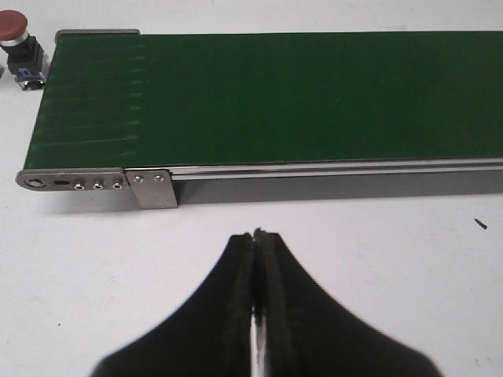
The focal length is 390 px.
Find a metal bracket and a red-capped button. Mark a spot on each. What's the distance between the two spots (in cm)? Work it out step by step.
Metal bracket: at (151, 184), depth ≈ 32.1 cm
Red-capped button: at (12, 21), depth ≈ 37.2 cm
Gap across the image ≈ 21.1 cm
Depth gap = 37.2 − 32.1 = 5.1 cm
Distance = √(gap across the image² + depth gap²) = √(21.1² + 5.1²) = 21.7 cm
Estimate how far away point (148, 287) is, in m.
0.329
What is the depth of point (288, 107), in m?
0.345
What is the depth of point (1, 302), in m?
0.316
